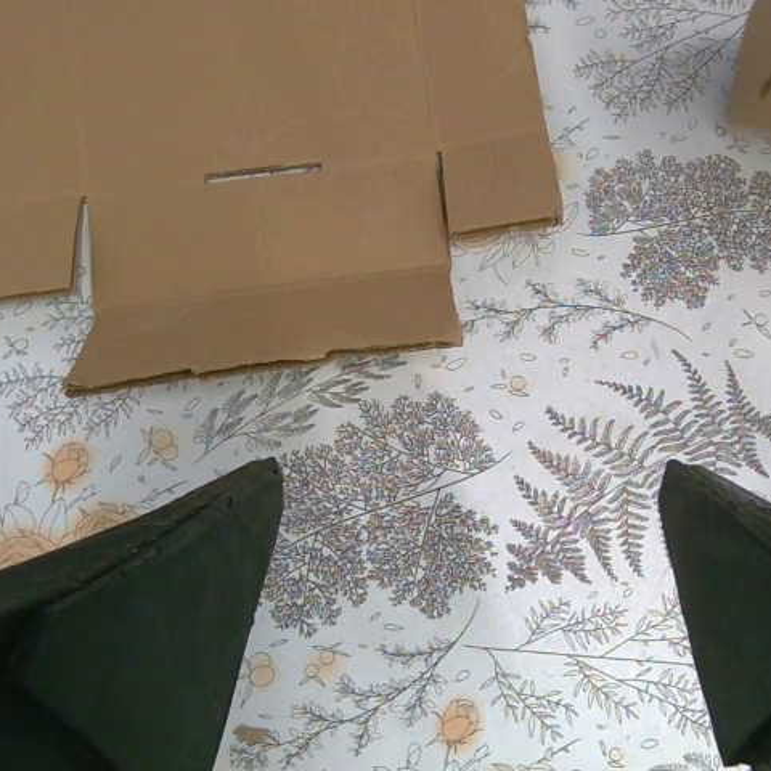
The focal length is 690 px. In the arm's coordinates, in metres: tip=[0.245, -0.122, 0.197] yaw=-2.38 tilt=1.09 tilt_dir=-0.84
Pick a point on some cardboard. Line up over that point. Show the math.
Cardboard: at (26, 108)
Where the gripper would land: (451, 515)
Gap right in the picture ≈ -0.221 m
Gap up in the picture ≈ 0.207 m
Picture right, in the arm's axes = (cos(yaw), sin(yaw)) = (cos(-2.38), sin(-2.38)) = (-0.724, -0.690)
Picture up, in the arm's axes = (-sin(yaw), cos(yaw)) = (0.690, -0.724)
Move = gap right · picture right + gap up · picture up = -0.221 · (-0.724, -0.690) + 0.207 · (0.690, -0.724) = (0.303, 0.003) m
New position = tip + move = (0.245, -0.122) + (0.303, 0.003) = (0.548, -0.119) m
Length of the move = √(0.303² + 0.003²) = 0.303 m
Already lined up (within 0.02 m)? 0.303 ≥ 0.02, so no
